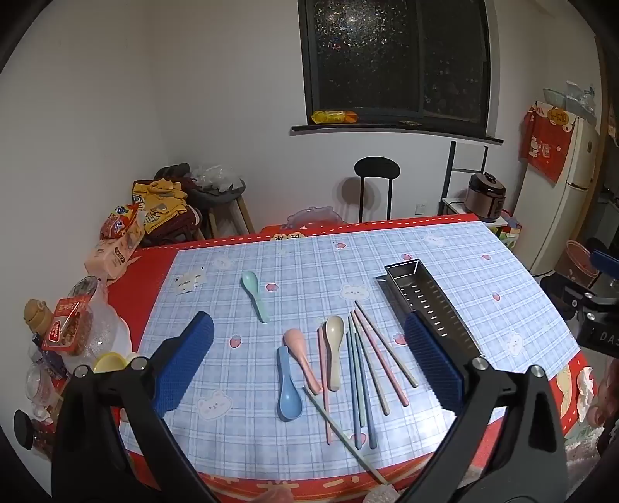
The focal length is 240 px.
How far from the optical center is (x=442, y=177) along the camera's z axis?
1.458 m

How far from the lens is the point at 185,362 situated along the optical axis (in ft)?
0.266

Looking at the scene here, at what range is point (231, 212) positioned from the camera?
142.4cm

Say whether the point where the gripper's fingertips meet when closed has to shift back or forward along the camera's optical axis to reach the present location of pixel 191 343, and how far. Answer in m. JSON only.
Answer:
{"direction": "back", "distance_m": 0.042}

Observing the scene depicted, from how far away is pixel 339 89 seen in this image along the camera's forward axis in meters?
1.173

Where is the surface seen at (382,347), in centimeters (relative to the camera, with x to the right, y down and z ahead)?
(13.9, 18.7, 41.1)

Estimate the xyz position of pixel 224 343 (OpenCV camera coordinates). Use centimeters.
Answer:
(-17.2, 19.2, 43.2)

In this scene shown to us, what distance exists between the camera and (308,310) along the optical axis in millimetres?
494

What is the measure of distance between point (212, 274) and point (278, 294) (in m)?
0.203

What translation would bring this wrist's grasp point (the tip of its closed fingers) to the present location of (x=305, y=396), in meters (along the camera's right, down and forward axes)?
(-0.008, 0.213, 0.216)

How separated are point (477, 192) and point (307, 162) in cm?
108.4

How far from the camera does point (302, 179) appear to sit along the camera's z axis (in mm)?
1389

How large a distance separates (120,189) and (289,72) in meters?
1.006

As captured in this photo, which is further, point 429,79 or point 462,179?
point 462,179

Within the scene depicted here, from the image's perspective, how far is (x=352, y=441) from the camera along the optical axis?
10.81 inches

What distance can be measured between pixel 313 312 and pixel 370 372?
6.95 inches

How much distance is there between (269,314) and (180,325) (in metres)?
0.211

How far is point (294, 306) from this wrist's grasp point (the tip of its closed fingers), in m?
0.386

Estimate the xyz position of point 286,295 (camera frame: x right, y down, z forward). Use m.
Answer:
(-0.053, 0.105, 0.532)

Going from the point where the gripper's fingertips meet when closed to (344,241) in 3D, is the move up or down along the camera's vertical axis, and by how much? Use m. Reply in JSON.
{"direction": "up", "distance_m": 0.055}

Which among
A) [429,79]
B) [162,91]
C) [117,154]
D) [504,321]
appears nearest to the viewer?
[504,321]

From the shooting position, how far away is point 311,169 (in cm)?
135.8

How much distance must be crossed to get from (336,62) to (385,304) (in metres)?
1.325

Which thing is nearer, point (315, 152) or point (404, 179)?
point (315, 152)

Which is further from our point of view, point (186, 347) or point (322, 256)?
point (322, 256)

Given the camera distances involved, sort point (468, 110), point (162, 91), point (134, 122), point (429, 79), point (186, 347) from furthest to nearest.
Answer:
1. point (468, 110)
2. point (429, 79)
3. point (162, 91)
4. point (134, 122)
5. point (186, 347)

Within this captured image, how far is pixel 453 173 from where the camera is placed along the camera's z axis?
1441mm
